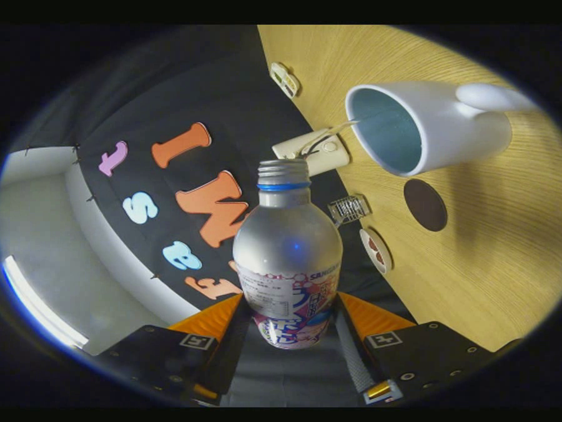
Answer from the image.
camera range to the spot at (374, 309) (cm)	9.9
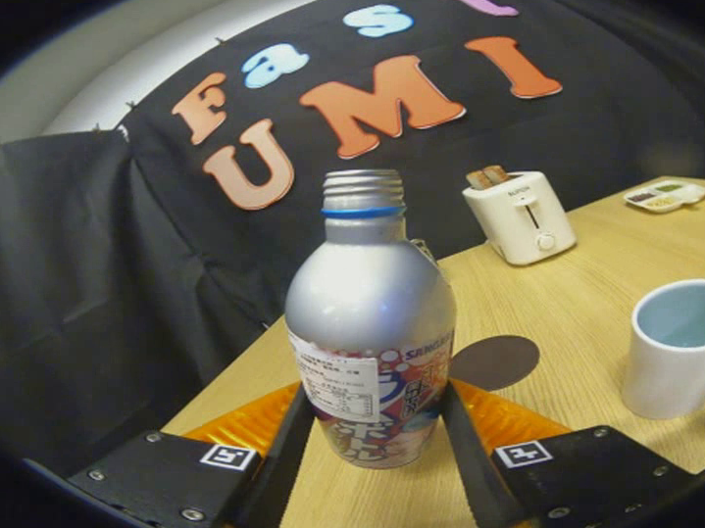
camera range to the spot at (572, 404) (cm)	17.0
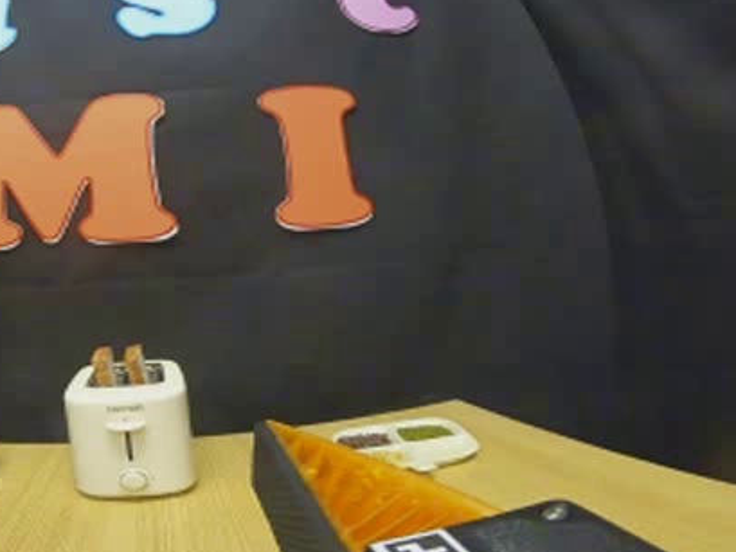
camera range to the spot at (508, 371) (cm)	105.5
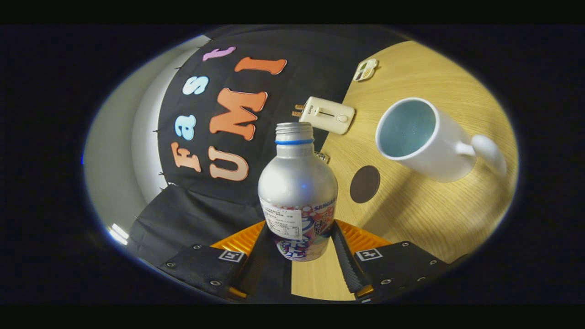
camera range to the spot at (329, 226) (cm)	12.2
